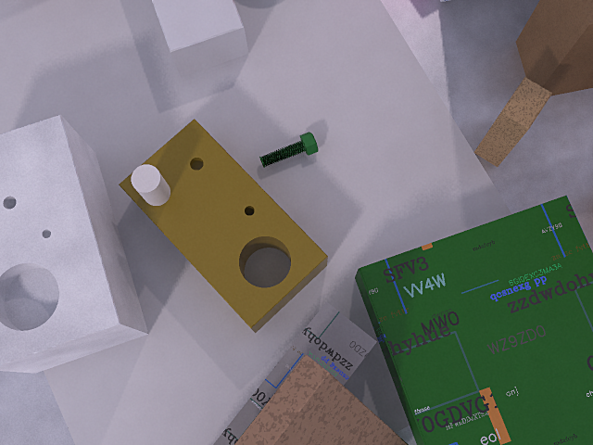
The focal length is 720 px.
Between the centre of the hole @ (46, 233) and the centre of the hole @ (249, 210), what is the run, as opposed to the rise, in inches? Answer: 4.2
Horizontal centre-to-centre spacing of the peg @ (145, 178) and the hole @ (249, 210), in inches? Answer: 2.2
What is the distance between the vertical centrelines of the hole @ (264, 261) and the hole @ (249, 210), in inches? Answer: 1.2
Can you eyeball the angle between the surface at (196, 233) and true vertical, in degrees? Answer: 90
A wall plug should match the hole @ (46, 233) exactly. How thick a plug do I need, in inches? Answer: 0.2
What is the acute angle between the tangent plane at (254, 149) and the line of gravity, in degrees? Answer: 90
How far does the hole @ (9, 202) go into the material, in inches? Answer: 0.3
